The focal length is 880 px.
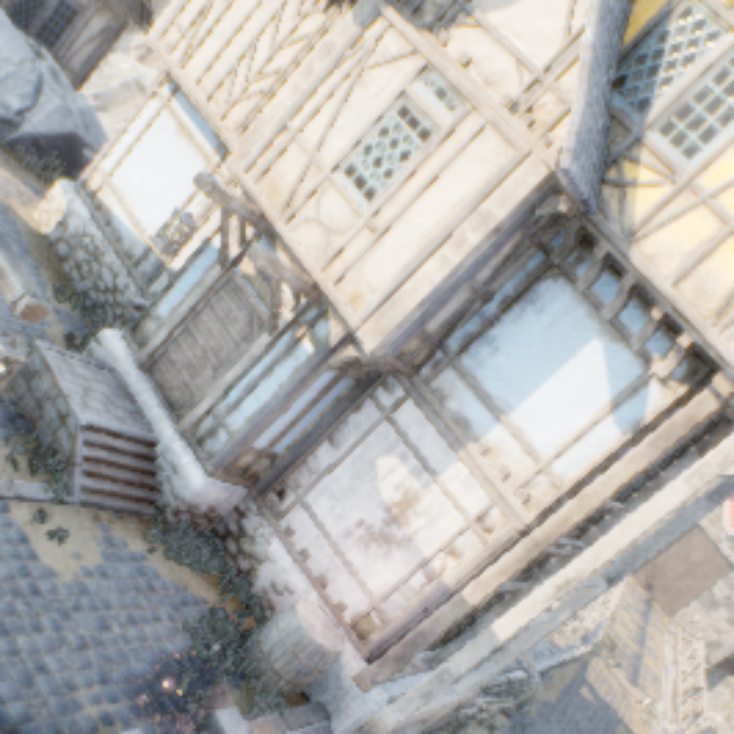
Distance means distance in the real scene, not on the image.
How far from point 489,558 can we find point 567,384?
2.45m

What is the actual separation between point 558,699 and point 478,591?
13.5 meters

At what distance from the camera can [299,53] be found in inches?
594

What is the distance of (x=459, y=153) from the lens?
1173cm

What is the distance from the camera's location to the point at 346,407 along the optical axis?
12881mm

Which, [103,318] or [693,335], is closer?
[693,335]

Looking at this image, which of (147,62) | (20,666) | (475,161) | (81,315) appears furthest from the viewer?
(147,62)

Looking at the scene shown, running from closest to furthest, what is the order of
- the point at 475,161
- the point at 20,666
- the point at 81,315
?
1. the point at 20,666
2. the point at 475,161
3. the point at 81,315

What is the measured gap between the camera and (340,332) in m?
12.1

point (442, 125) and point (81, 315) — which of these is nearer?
point (442, 125)

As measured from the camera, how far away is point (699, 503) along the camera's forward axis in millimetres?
12954

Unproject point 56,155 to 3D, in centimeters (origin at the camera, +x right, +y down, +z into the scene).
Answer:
(-699, -451, 2087)

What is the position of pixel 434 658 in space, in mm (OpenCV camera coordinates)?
(1080, 4676, 13560)

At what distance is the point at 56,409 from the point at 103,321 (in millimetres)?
4595

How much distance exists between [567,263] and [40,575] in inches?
299

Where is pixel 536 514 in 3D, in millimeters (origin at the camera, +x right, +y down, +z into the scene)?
(2179, 1953, 11339)

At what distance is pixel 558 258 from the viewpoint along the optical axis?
39.1 ft

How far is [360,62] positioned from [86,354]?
5.86 metres

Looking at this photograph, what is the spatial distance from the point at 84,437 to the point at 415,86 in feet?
20.5

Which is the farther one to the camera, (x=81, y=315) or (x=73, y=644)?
(x=81, y=315)

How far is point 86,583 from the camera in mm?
10207

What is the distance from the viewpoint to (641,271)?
10865mm

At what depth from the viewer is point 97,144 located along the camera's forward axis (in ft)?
70.4
